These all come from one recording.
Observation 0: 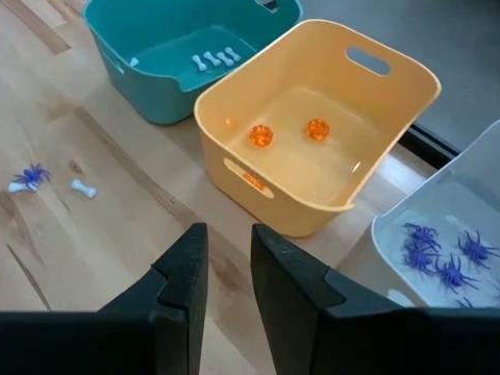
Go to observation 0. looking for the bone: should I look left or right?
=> Left.
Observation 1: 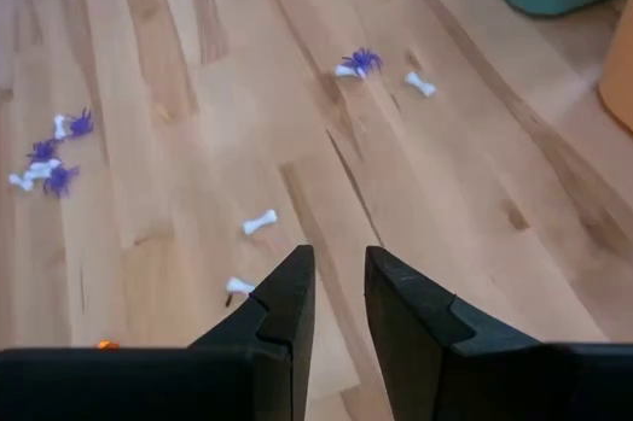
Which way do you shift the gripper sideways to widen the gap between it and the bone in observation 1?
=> Left.
